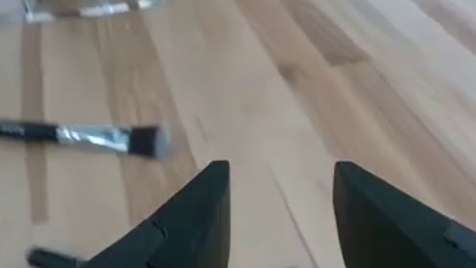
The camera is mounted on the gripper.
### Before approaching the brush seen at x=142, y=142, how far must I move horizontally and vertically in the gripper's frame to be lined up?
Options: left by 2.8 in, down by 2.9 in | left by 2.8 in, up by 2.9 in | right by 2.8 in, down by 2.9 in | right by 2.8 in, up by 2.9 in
left by 2.8 in, down by 2.9 in

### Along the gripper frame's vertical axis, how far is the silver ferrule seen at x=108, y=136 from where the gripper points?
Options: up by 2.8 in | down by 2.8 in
down by 2.8 in

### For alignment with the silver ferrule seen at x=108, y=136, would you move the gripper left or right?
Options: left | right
left

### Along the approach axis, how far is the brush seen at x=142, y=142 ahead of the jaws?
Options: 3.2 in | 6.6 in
6.6 in

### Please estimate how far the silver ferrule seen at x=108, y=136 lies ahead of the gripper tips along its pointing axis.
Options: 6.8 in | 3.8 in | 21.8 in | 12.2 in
6.8 in

